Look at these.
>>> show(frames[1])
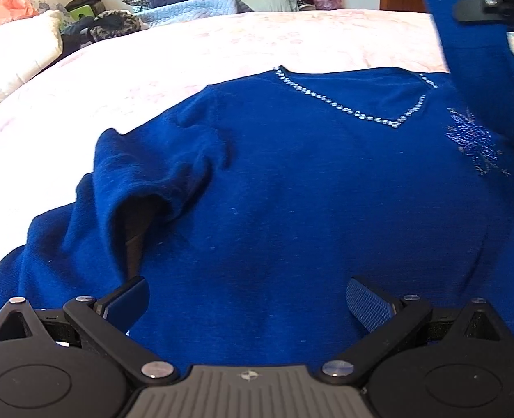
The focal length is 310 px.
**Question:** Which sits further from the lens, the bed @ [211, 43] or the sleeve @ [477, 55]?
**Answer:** the bed

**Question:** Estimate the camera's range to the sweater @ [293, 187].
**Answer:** 22.6 centimetres

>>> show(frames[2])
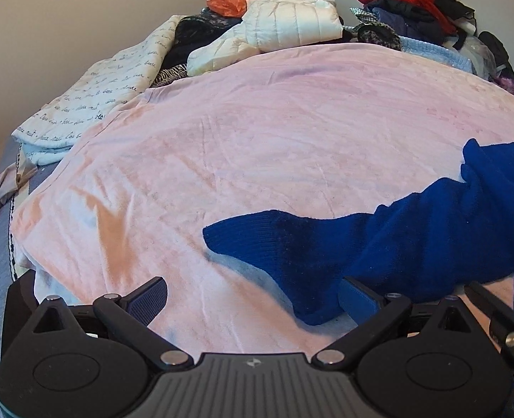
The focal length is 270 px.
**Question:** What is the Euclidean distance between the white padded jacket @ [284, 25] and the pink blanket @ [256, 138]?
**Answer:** 53.2 centimetres

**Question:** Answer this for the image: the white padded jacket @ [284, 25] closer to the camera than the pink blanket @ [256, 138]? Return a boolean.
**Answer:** false

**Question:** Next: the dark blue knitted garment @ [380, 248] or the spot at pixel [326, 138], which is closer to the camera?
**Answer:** the dark blue knitted garment @ [380, 248]

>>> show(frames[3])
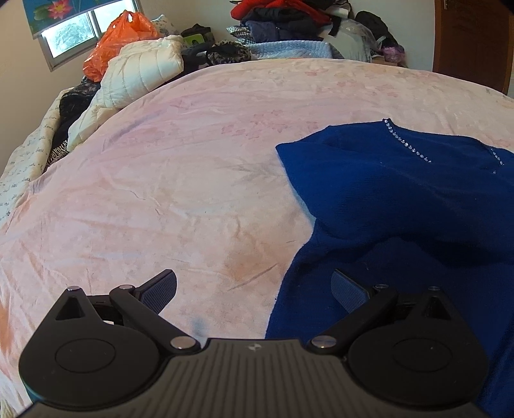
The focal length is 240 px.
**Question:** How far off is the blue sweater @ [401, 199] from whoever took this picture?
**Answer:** 16.8 centimetres

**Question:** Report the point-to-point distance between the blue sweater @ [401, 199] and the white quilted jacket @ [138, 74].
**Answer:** 74.3 centimetres

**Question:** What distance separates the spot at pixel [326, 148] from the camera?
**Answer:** 25.2 centimetres

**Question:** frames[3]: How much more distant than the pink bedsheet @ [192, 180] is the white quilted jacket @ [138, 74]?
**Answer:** 30.2 centimetres

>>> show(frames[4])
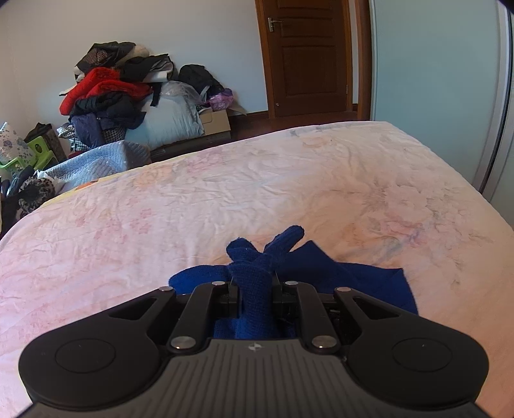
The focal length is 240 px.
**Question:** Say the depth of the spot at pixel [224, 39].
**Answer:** 169.6 centimetres

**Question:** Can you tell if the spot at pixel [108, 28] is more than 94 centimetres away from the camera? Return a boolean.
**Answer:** true

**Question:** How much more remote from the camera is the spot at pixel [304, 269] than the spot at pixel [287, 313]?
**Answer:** 15.7 centimetres

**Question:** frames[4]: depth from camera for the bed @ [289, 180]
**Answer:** 42.8 centimetres

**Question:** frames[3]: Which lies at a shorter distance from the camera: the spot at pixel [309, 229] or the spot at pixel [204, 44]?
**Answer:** the spot at pixel [309, 229]

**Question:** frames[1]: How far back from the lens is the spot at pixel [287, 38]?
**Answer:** 45.1 centimetres

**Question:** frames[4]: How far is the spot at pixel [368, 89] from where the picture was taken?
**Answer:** 107.7 centimetres

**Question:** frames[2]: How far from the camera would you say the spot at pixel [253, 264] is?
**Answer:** 18.4 centimetres

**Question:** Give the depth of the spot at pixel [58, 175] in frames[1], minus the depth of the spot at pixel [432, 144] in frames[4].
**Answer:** -48.8 centimetres

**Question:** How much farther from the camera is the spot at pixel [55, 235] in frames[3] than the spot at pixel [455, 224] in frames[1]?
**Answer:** 8.3 centimetres

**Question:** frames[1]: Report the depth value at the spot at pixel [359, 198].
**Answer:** 21.2 centimetres

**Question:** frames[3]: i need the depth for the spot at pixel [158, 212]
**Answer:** 25.3 centimetres

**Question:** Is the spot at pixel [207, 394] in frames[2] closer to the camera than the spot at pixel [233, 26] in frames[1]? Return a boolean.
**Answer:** true

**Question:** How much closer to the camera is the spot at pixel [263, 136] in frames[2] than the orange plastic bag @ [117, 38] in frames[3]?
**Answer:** 40.4 centimetres

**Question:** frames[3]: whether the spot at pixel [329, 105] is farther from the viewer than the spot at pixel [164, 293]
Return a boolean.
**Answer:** true

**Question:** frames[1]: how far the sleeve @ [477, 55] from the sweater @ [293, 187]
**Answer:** 16.8 centimetres

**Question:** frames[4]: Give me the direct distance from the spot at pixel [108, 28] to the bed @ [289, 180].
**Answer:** 225.4 centimetres

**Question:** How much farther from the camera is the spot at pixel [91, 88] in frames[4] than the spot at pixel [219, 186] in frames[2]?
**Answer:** 90.3 centimetres

